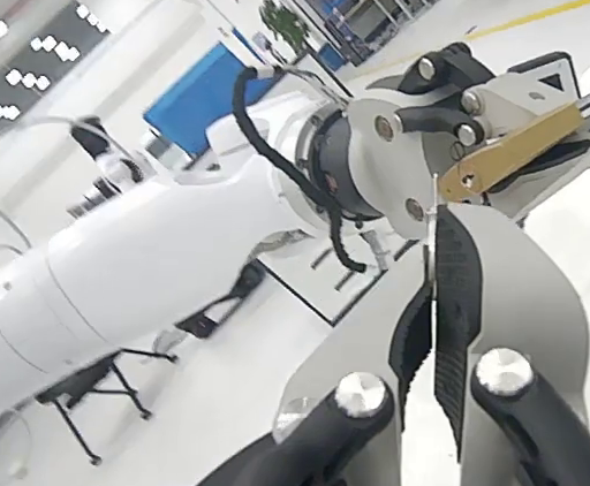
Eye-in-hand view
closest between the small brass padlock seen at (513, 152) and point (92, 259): The small brass padlock seen at (513, 152)
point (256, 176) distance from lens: 33cm
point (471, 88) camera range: 20cm
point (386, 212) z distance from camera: 26cm
